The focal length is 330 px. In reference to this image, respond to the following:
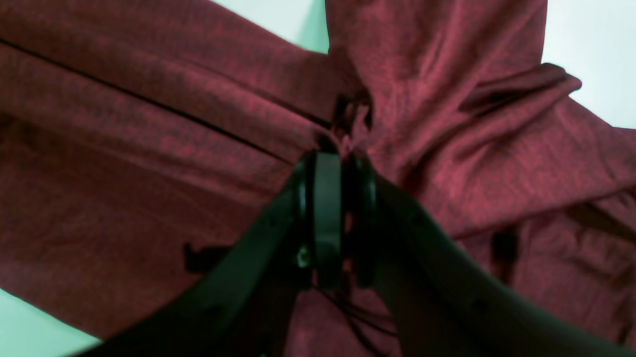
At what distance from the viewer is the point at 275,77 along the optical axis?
0.507 feet

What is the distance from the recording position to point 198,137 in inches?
5.90

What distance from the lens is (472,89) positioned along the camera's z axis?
15.7cm

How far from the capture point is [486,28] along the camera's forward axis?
158 millimetres

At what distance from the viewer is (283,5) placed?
166 mm

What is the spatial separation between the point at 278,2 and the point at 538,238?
0.597ft

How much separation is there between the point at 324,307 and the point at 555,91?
15.9 cm

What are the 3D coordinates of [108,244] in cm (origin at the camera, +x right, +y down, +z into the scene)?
(-9.3, 3.0, 15.2)

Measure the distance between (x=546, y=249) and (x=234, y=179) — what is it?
16.5 centimetres

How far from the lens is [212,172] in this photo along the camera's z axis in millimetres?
151

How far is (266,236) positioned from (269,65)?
101mm

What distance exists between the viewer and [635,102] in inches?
7.42

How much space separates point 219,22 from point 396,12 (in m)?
0.082

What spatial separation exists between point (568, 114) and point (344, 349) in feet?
0.550

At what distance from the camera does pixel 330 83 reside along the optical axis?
155mm

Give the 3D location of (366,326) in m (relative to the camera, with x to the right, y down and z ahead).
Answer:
(0.025, 0.074, 0.161)

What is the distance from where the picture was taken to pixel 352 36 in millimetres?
149

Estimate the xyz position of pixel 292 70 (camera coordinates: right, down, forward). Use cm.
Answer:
(-1.1, -5.0, 15.5)
